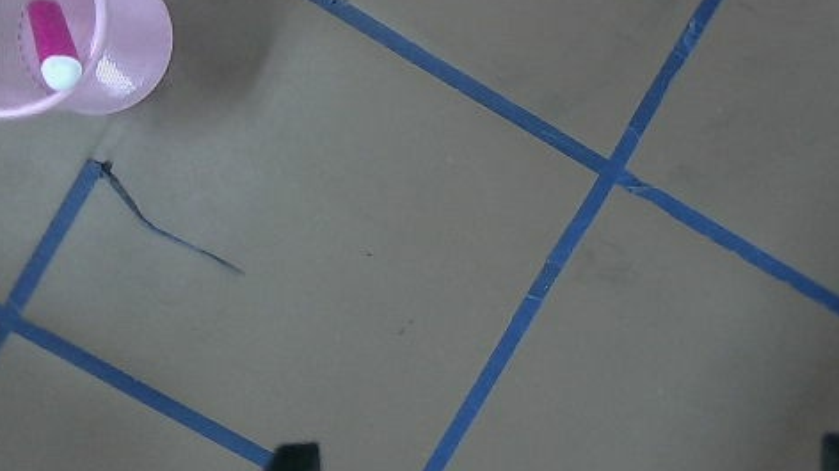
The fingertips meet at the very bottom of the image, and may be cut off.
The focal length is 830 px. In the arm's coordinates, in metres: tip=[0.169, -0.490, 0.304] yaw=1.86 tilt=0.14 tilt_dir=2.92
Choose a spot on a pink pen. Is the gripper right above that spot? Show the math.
Pink pen: pixel (61, 66)
Where the gripper would land: (491, 270)
Offset right in the image ~ -0.178 m
Offset up in the image ~ 0.103 m
Image right, in the arm's axes = (cos(yaw), sin(yaw)) = (cos(1.86), sin(1.86)) = (-0.285, 0.958)
Image up, in the arm's axes = (-sin(yaw), cos(yaw)) = (-0.958, -0.285)
Move = offset right * image right + offset up * image up = -0.178 * (-0.285, 0.958) + 0.103 * (-0.958, -0.285) = (-0.048, -0.200) m
New position = tip + move = (0.169, -0.490) + (-0.048, -0.200) = (0.121, -0.690) m
Length of the move = sqrt((-0.048)**2 + (-0.200)**2) = 0.206 m
Lined up (within 0.02 m)? 0.206 >= 0.02, so no
